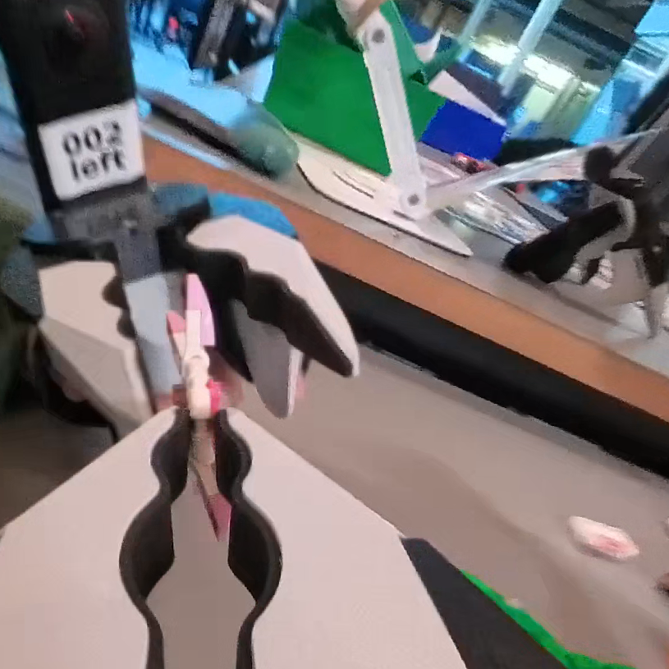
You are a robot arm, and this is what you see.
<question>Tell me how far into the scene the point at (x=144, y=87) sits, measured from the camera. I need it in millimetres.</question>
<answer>584</answer>
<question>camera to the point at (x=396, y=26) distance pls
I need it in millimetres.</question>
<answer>847</answer>
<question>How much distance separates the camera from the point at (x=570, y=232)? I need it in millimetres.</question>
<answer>706</answer>
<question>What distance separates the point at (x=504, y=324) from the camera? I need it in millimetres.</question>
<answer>575</answer>
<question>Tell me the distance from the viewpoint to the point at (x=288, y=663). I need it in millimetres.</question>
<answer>71</answer>
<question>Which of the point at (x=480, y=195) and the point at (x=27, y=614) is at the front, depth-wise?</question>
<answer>point at (x=27, y=614)</answer>
